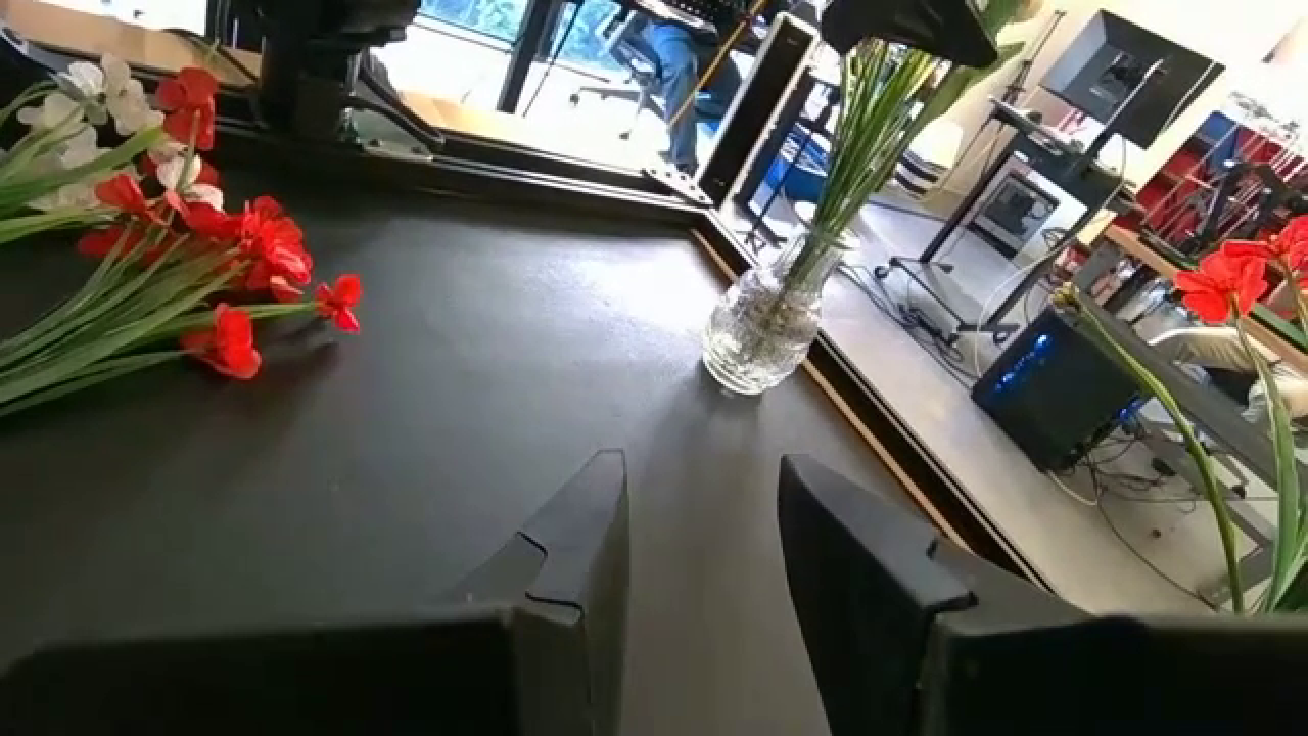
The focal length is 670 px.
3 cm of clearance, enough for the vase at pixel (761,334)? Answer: nope
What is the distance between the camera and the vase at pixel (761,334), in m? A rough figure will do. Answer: 0.46 m or so.
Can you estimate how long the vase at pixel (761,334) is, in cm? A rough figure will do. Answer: Best guess, 12 cm.
